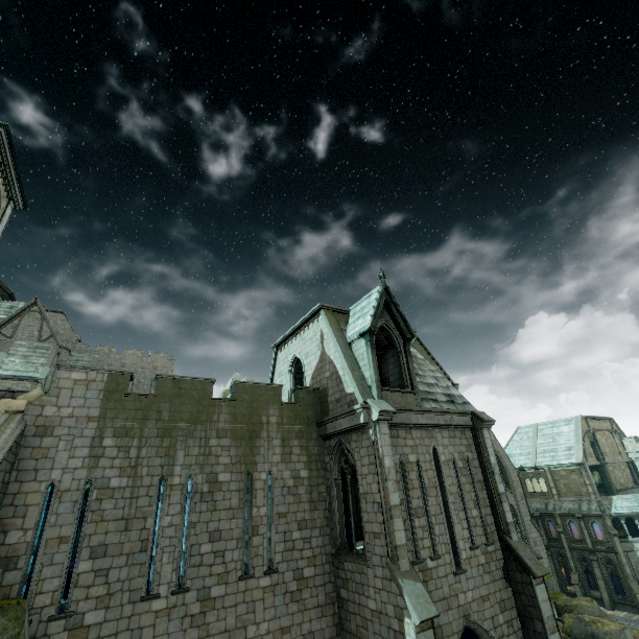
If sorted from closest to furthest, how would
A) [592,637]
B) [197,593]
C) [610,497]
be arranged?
[197,593], [592,637], [610,497]

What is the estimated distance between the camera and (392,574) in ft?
36.1

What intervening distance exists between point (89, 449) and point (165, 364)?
39.3 m

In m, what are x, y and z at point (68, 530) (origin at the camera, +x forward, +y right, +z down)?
(10.33, -7.77, 6.59)

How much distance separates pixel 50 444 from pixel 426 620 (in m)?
13.2

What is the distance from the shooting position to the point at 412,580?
1097 centimetres

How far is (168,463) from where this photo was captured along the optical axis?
12.4m

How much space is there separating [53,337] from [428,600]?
151 feet

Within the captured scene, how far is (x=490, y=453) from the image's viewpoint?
15917 millimetres

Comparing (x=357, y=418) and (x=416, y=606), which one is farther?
(x=357, y=418)

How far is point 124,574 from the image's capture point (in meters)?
10.5

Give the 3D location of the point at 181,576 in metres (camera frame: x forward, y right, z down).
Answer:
(11.49, -4.78, 8.98)

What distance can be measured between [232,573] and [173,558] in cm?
220

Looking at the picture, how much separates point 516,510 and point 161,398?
42709 millimetres

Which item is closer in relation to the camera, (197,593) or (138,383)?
(197,593)

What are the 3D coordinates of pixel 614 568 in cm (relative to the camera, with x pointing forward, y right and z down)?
(3595, 3265, 2767)

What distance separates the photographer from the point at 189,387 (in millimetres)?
13983

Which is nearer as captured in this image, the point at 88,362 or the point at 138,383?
the point at 88,362

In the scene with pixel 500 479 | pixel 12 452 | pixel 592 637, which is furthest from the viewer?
pixel 592 637

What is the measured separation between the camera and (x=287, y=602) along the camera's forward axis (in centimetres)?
1232

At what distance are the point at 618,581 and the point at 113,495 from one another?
181 ft

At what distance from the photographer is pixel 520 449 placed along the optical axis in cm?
4930

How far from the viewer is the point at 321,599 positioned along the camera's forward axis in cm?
1292
